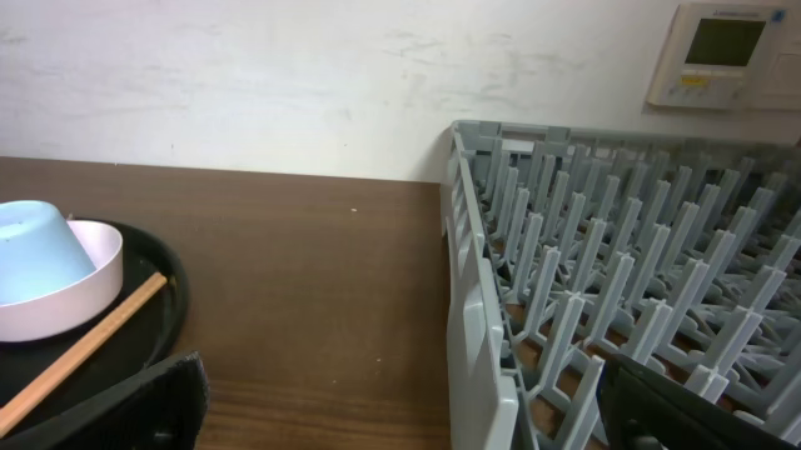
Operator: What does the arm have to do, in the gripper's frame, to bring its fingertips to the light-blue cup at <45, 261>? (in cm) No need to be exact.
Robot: left 27 centimetres, then down 8 centimetres, then forward 19 centimetres
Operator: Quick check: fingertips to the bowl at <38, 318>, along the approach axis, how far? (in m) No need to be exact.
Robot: about 0.17 metres
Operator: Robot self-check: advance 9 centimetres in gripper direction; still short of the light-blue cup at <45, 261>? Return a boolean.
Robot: true
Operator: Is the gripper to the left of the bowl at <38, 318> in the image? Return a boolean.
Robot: false
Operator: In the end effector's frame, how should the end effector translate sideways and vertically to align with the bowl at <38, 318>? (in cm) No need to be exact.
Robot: left 27 centimetres, then down 12 centimetres
